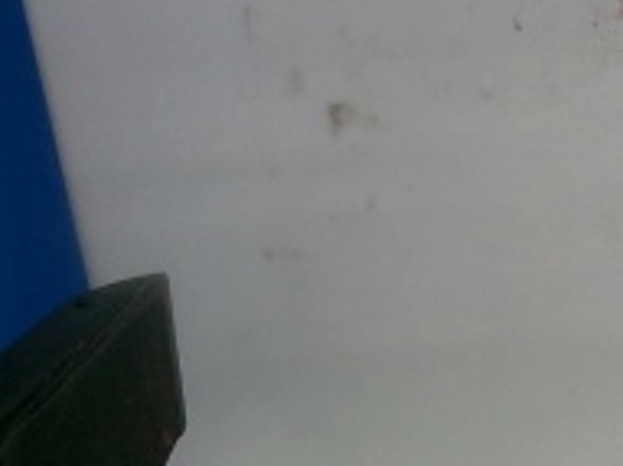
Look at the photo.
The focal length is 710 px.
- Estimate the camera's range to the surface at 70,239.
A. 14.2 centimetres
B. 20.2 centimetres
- B.
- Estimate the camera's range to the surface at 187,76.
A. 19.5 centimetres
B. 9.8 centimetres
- A.
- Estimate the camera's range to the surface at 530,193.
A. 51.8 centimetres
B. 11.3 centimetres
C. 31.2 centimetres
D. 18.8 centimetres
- D.
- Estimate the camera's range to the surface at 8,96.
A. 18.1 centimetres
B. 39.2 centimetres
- A.
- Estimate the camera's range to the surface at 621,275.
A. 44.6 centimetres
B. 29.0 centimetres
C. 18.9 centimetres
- C.
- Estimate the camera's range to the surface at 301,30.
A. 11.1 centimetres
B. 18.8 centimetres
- B.
